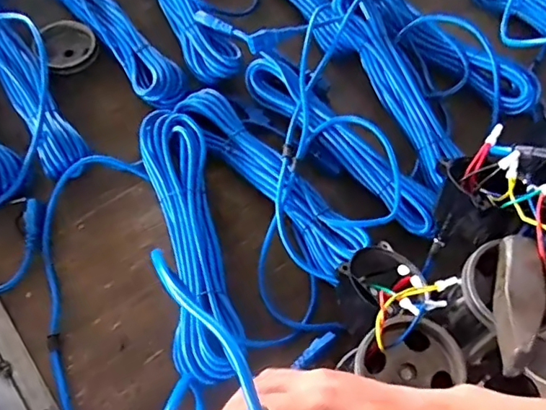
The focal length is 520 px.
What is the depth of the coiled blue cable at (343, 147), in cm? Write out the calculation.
Edges: (249, 64), (433, 224)
Actual size ~ 32.8 cm
Size in the image = sqrt((433 - 249)**2 + (224 - 64)**2) = 244 px
Depth = focal length * actual size / size in the image = 520 * 32.8 / 244 = 69.9 cm
